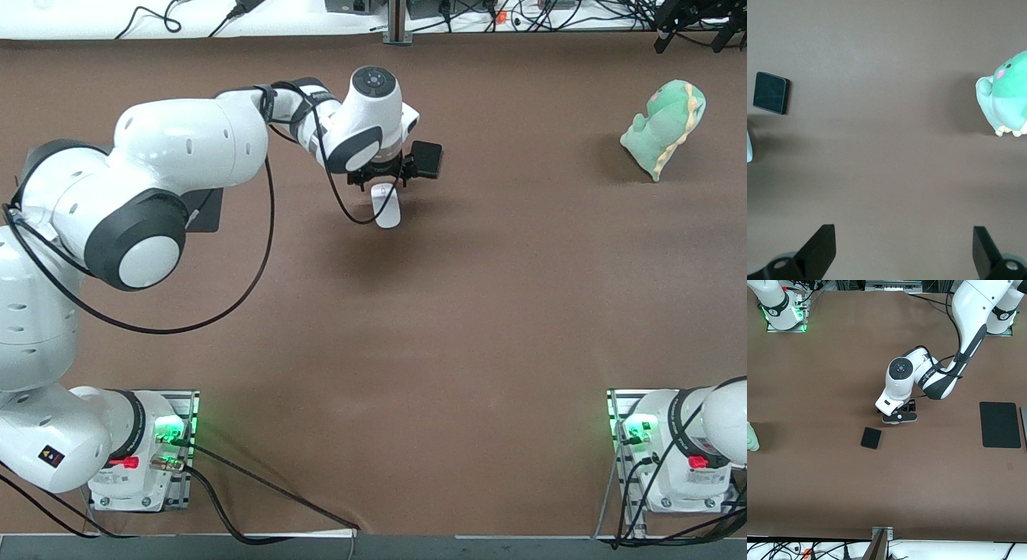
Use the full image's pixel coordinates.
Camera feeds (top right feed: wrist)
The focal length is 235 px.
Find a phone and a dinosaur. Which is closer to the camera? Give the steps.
Phone: at (772, 92), depth ≈ 54.1 cm
Dinosaur: at (1020, 91), depth ≈ 34.8 cm
Depths: 34.8 < 54.1
Answer: dinosaur
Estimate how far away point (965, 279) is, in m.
0.61
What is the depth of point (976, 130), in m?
0.54
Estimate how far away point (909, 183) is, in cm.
57.2
